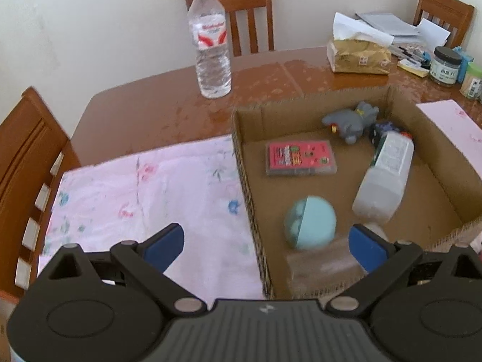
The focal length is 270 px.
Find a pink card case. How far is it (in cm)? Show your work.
Position in the image: (300, 159)
Endpoints: (265, 158), (334, 157)
Span in the image = √((334 - 265)² + (158 - 157)²) = 69 px
Actual span ≈ 8.6 cm
Distance = focal length × actual span / span in the image = 270 × 8.6 / 69 = 33.7 cm
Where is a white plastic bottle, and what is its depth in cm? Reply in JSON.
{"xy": [385, 179], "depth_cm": 22.7}
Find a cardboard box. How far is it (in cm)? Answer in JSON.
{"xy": [451, 152], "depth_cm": 26.4}
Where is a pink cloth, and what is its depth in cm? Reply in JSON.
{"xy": [144, 187], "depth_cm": 33.4}
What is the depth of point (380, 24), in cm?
108.5
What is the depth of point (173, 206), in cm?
31.3
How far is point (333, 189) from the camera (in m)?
0.306
